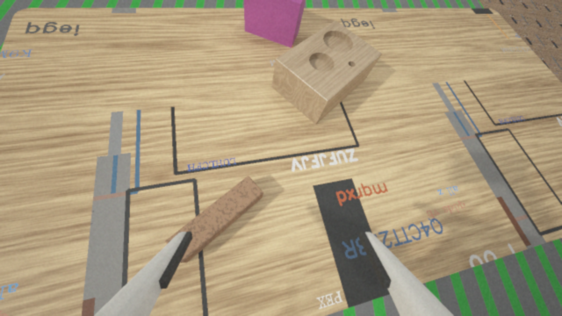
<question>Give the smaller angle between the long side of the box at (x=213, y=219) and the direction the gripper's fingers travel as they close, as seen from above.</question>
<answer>43°</answer>
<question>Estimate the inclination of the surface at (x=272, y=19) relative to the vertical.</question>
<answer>0°</answer>
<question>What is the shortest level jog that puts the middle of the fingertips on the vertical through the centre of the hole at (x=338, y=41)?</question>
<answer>20.8 cm</answer>
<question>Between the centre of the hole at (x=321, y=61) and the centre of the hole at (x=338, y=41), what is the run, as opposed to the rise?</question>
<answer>3.9 cm</answer>
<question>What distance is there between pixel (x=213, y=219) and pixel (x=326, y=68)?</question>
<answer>17.6 cm</answer>
